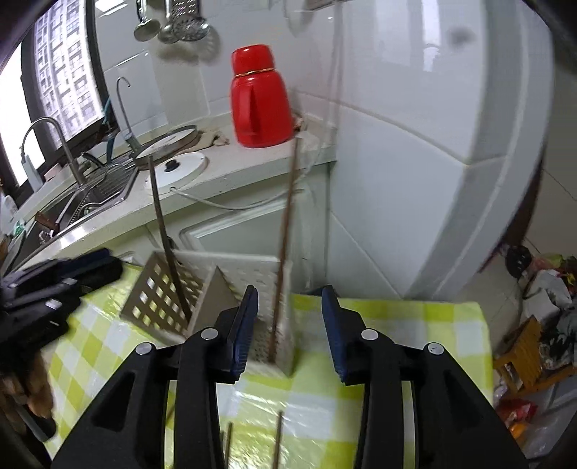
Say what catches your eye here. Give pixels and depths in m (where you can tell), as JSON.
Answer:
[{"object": "dark chopstick", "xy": [163, 231]}, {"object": "brown chopstick", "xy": [285, 245]}, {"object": "holder", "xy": [252, 267], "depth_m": 0.191}]

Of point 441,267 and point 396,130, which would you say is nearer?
point 396,130

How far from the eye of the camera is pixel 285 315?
0.181 m

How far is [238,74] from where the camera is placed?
370 mm

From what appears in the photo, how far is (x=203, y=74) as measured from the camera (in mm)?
541

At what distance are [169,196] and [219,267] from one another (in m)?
0.266

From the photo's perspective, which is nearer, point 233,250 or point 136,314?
point 136,314

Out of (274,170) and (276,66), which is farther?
(276,66)

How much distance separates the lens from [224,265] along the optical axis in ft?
0.640

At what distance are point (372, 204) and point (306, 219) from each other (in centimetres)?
22.0

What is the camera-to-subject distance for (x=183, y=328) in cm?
22.0

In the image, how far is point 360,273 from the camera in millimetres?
547

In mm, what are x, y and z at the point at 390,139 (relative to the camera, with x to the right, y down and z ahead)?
(153, -150, 290)

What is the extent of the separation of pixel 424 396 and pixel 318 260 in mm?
694

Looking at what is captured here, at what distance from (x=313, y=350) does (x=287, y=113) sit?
1.494 feet

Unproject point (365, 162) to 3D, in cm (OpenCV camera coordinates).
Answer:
(13.9, -14.1, 37.7)

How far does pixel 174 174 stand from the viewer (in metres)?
0.396

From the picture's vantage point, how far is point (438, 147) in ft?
0.694
